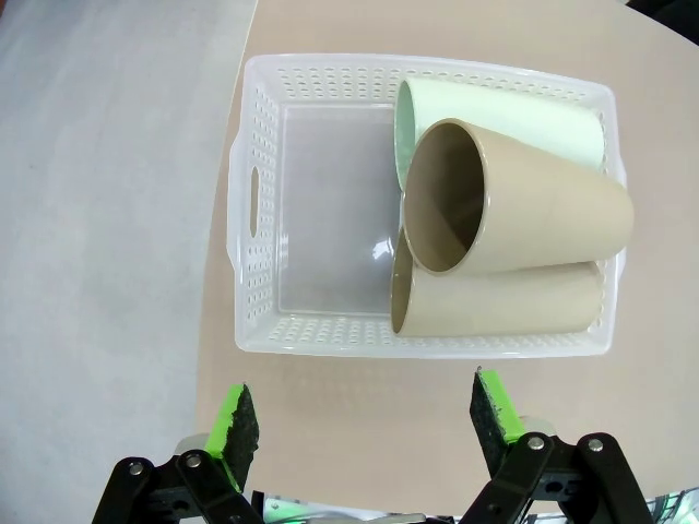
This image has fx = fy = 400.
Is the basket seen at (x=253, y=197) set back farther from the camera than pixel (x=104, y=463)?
no

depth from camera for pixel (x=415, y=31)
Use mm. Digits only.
315

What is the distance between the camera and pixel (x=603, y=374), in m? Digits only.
0.330

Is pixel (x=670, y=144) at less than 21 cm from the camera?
no

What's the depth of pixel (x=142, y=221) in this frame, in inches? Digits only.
46.8

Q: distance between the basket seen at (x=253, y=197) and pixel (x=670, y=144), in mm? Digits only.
423

